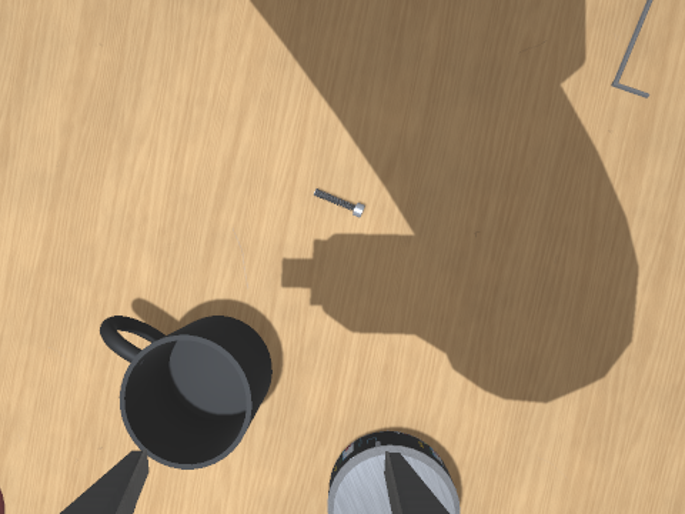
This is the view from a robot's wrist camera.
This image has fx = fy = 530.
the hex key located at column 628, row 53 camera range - 367 mm
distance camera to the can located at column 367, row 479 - 345 mm
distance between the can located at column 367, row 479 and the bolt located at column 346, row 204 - 180 mm
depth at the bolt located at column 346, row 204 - 369 mm
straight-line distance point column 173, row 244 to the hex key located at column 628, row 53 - 333 mm
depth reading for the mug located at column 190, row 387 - 377 mm
